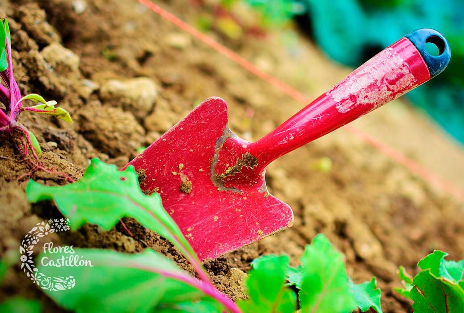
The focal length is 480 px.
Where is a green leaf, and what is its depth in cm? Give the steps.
Location: (109, 201)
Endpoints: (30, 180), (191, 248)
Apparent span = sqrt((191 - 30)**2 + (248 - 180)**2) = 175 px
True span ~ 8.4 cm
Distance from the camera = focal length * true span / apparent span = 480 * 8.4 / 175 = 23.0 cm
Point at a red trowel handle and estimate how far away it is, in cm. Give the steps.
Location: (358, 94)
Endpoints: (256, 156), (445, 40)
Apparent span = sqrt((445 - 256)**2 + (156 - 40)**2) = 222 px
True span ~ 12.8 cm
Distance from the camera = focal length * true span / apparent span = 480 * 12.8 / 222 = 27.7 cm
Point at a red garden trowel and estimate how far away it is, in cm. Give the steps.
Location: (237, 166)
Endpoints: (167, 210), (445, 41)
Apparent span = sqrt((445 - 167)**2 + (210 - 41)**2) = 325 px
True span ~ 20.0 cm
Distance from the camera = focal length * true span / apparent span = 480 * 20.0 / 325 = 29.5 cm
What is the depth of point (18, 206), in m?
0.236
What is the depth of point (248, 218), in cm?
29.2
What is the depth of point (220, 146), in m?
0.306
